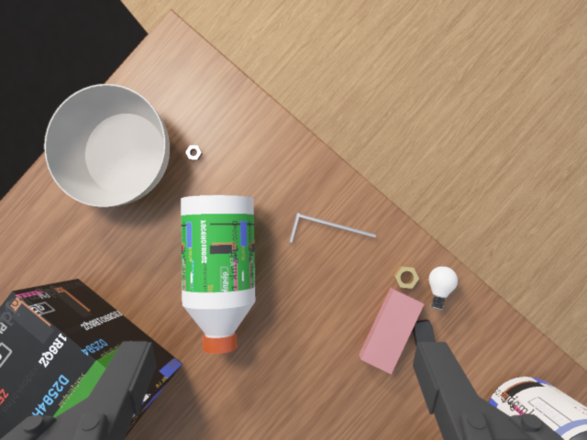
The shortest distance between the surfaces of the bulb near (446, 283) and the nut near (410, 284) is 0.01 m.
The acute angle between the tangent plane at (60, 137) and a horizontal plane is 75°.
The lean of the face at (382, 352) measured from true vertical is 90°.
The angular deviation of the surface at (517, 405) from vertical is 0°.
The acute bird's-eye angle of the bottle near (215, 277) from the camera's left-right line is 89°.
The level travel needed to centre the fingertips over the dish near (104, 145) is 0.22 m.
